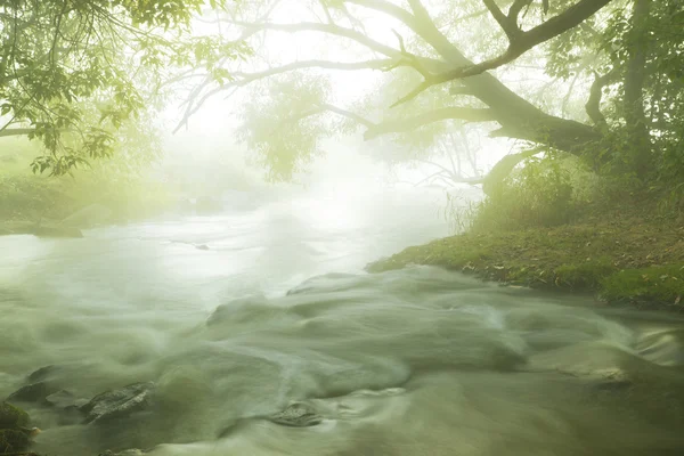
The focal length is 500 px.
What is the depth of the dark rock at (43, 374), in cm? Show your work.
Opposite edges: (26, 381), (56, 366)
Physical span: about 36.3 cm
Apparent span = sqrt((56 - 26)^2 + (381 - 366)^2) = 34 px
Depth = focal length * physical span / apparent span = 500 * 36.3 / 34 = 533.8 cm
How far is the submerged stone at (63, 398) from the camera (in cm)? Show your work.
Opposite edges: (45, 397), (78, 400)
Physical span: about 31.0 cm
Apparent span = sqrt((78 - 45)^2 + (400 - 397)^2) = 33 px
Depth = focal length * physical span / apparent span = 500 * 31.0 / 33 = 469.7 cm
